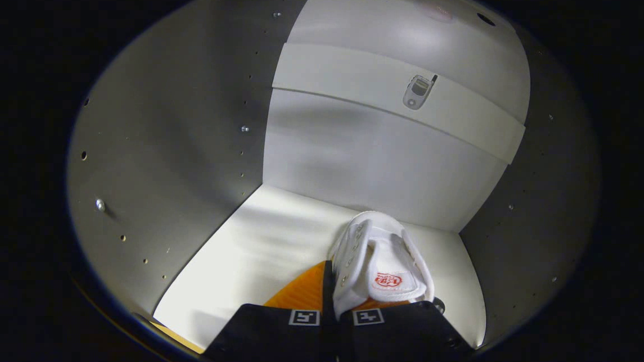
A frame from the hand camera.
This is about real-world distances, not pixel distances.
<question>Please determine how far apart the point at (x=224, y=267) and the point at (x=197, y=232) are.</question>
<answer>4.5cm</answer>
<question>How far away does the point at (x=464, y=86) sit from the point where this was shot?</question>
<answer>13.0cm</answer>
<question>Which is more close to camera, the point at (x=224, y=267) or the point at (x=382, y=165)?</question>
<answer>the point at (x=224, y=267)</answer>
